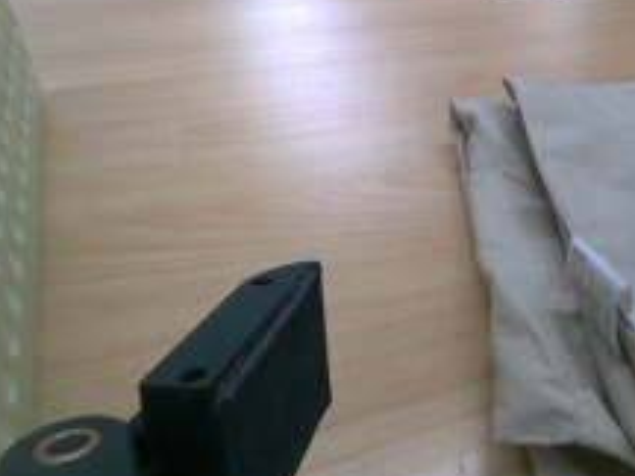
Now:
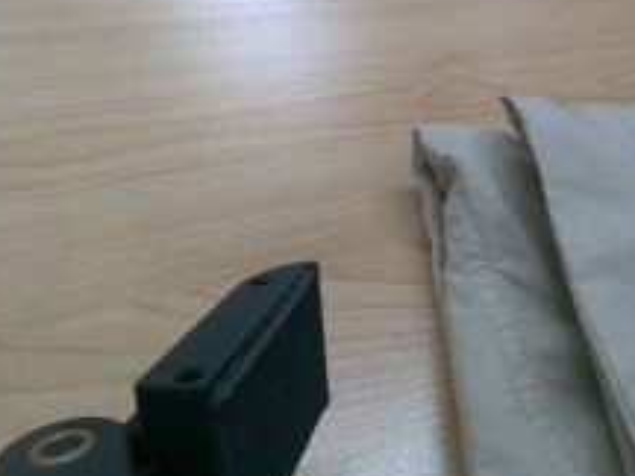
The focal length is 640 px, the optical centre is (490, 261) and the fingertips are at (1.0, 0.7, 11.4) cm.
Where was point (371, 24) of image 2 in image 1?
[421, 61]
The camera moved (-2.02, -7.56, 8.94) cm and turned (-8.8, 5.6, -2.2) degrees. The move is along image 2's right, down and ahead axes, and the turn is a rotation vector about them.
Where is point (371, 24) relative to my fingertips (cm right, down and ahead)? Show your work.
Match in image 1: (421, 61)
Lens distortion: small
With the camera's turn undone = (421, 61) rotated by (8.8, -5.6, 2.2) degrees = (361, -62)
Shift in y = -62 - 24 = -86 px
Pixels from centre = -62 - 261 = -323 px
Depth = (focal length * move down - pixels from centre * move ahead) / shift = (640 * (-7.56) - (-323) * 8.94) / (-86) = (-4838.4 - (-2887.62)) / (-86) = -1950.78 / (-86) = 22.7 cm
Right of the camera = (x - centre x) * depth / focal length = (371 - 490) * 22.7 / 640 = -4.2 cm
Down from the camera = (y - centre y) * depth / focal length = (24 - 261) * 22.7 / 640 = -8.4 cm
Offset = (right, down, depth) - fingertips = (-4.2, -8.4, 22.7) - (1.0, 0.7, 11.4) = (-5.2, -9.1, 11.3) cm
If I closed now, would that point be between the fingertips? no
